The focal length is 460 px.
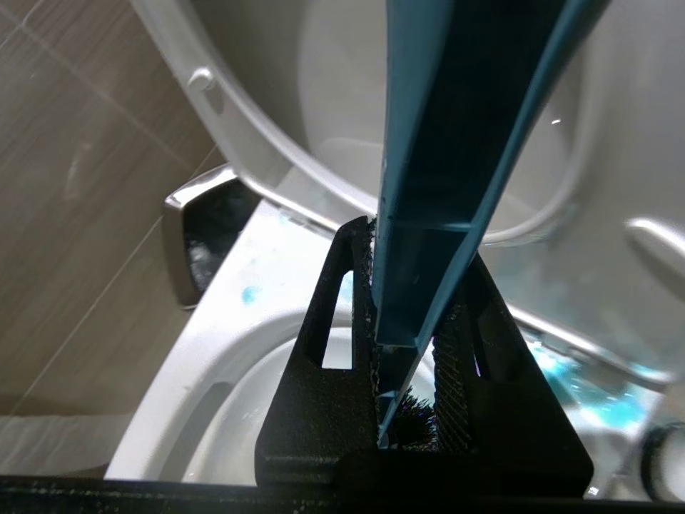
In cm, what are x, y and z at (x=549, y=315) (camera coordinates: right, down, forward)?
(14.4, 4.1, 31.7)

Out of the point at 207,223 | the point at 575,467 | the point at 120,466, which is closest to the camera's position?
the point at 575,467

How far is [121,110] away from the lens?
0.65 meters

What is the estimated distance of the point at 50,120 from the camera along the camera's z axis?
0.58 m

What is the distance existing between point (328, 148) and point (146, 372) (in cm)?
67.7

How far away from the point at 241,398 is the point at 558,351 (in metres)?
0.32

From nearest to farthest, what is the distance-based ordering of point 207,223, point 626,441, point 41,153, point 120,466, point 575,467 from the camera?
point 575,467, point 626,441, point 120,466, point 41,153, point 207,223

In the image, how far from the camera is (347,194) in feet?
1.13

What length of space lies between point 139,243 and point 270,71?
51.1 cm

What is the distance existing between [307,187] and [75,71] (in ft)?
1.25

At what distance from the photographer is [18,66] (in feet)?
1.76

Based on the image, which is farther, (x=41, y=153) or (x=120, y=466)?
(x=41, y=153)

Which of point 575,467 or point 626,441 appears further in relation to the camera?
point 626,441

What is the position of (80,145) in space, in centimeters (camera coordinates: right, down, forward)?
(-34.4, -14.6, 62.2)

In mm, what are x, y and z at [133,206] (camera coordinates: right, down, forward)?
(-316, -76, 715)

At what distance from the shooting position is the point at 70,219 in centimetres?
65.3

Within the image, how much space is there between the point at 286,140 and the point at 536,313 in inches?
8.66

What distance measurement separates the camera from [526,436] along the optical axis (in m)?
0.07

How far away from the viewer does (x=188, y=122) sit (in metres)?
0.73

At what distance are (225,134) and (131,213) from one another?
370 mm

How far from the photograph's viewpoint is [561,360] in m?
0.35

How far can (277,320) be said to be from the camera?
1.520 feet
